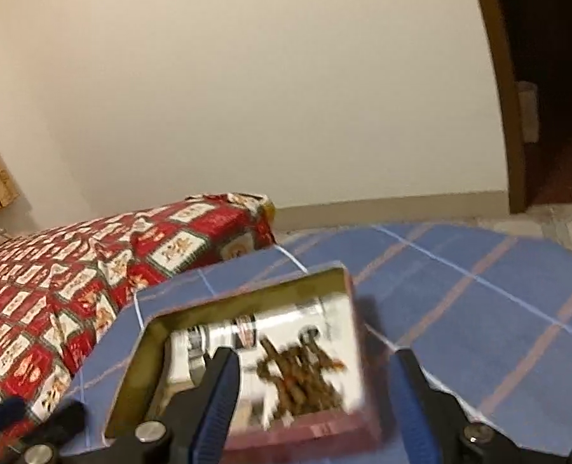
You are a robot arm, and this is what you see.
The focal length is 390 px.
For the brown beads at (x=300, y=379) versus the tin at (x=306, y=440), the deeper object is the brown beads.
From where the picture was taken, the surface at (x=42, y=261) is about 0.88 m away.
Seen from the camera, the surface at (x=346, y=51) lies at a depth of 1.25 m.
The distance from the camera to the surface at (x=337, y=59) comes out to 1.28 m.
